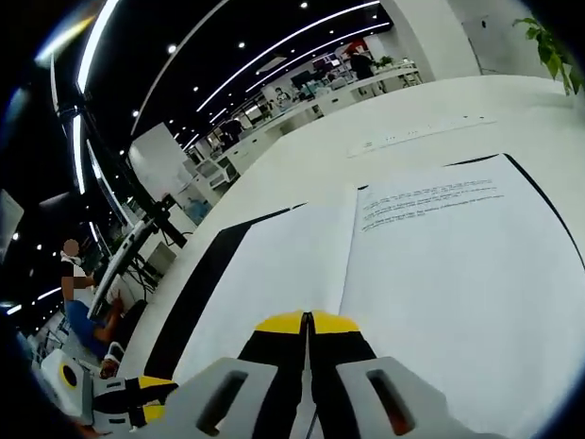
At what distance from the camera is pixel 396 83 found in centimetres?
330.7

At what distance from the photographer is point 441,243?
0.106 metres

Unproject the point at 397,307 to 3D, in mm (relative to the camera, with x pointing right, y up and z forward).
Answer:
(61, -51, 97)

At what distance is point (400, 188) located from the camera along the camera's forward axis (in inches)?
6.77

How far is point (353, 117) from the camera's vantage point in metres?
0.550

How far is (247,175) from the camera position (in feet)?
2.227

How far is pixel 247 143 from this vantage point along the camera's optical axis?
8.312 feet

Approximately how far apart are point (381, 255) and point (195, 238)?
0.463m

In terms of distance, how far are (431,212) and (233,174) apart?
10.342ft

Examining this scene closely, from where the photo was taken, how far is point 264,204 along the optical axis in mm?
363

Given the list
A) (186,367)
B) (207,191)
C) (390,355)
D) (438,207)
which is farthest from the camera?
(207,191)

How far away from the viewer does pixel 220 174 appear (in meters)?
2.950

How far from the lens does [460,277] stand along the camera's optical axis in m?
0.082

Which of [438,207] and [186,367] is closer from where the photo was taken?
[438,207]

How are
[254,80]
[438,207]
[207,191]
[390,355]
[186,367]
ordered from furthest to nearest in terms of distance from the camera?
[254,80]
[207,191]
[186,367]
[438,207]
[390,355]

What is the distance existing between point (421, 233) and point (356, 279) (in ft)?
0.193

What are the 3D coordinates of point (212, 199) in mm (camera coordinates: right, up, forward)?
(-1426, 360, 3357)

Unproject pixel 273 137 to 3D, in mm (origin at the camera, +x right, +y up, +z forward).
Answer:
(-262, 1080, 2462)

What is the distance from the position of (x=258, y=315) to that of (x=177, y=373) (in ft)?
0.452

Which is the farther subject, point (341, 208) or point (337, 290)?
point (341, 208)

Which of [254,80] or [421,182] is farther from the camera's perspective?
[254,80]

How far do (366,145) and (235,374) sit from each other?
0.366 metres

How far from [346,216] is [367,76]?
4403 mm
